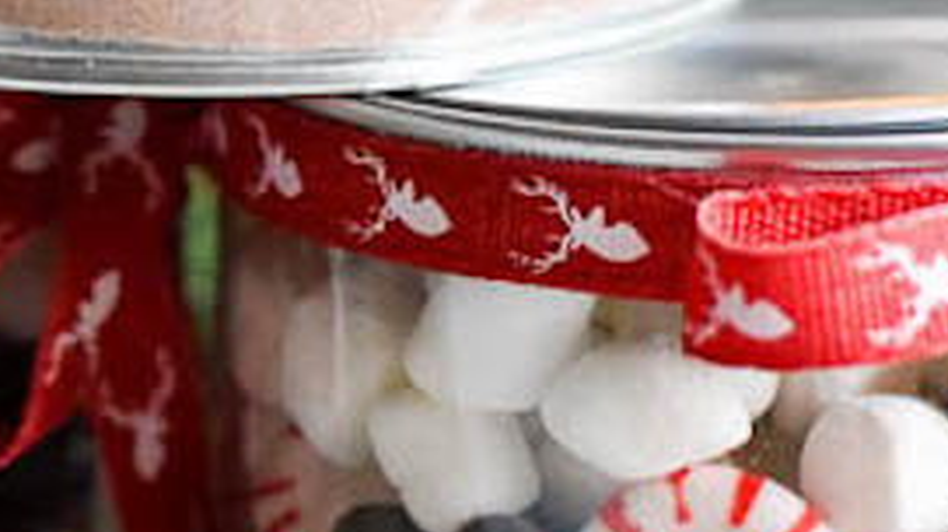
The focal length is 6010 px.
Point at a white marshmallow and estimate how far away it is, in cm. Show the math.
Pixel: (648, 411)
Endpoints: (547, 404), (760, 411)
Apparent span = √((760 - 547)² + (411 - 404)²) = 213 px
Physical span ≈ 1.7 cm
Distance = focal length × physical span / apparent span = 6010 × 1.7 / 213 = 48.0 cm
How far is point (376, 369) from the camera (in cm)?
49.8
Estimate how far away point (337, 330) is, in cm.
50.2
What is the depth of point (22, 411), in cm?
53.3
